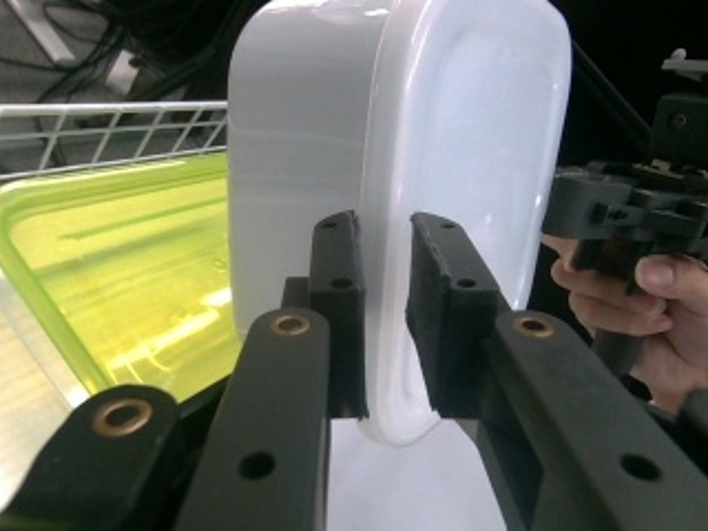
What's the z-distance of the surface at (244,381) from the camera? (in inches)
2.4
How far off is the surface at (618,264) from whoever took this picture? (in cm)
24.3
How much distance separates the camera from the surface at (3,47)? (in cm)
128.3
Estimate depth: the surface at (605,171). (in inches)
10.0
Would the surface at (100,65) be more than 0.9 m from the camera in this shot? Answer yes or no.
yes
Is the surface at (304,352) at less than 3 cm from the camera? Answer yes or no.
no
